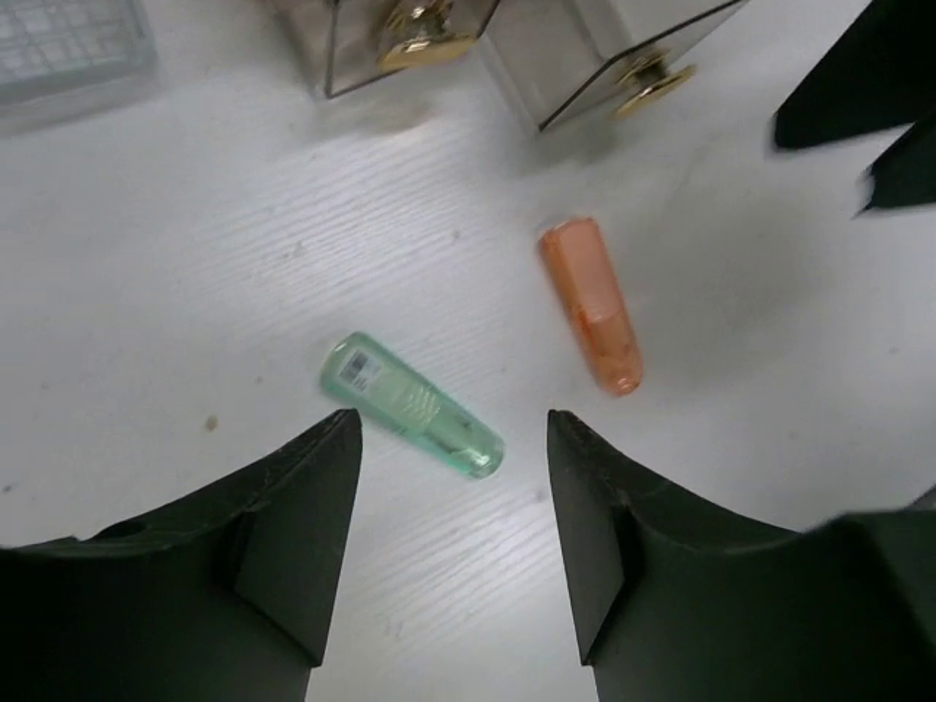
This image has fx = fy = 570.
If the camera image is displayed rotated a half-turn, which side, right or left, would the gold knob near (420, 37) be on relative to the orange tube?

right

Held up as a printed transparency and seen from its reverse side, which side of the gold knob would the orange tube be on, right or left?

left

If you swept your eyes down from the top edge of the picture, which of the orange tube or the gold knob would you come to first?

the gold knob

